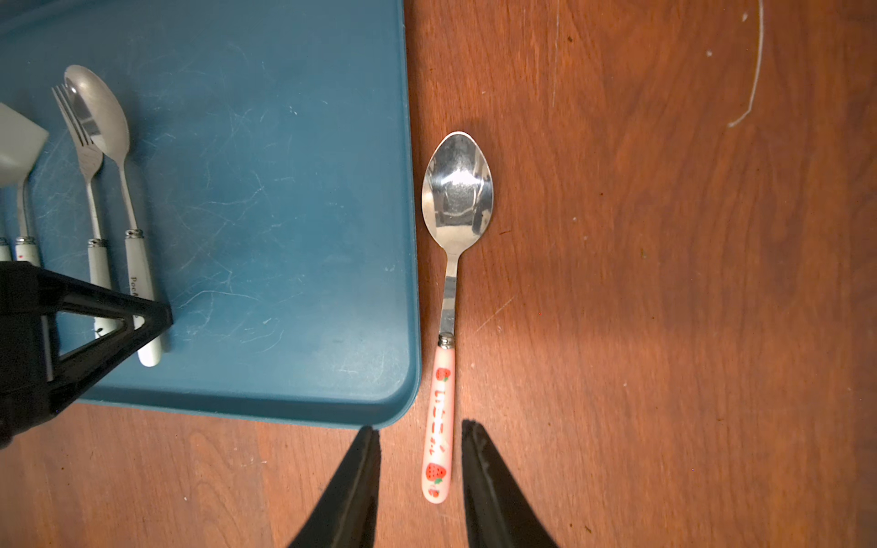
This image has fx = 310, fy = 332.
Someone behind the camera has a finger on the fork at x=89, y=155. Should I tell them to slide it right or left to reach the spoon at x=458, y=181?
right
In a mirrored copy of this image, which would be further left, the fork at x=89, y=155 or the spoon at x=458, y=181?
the spoon
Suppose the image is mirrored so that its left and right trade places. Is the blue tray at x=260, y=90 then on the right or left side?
right
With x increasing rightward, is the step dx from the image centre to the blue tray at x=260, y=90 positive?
no
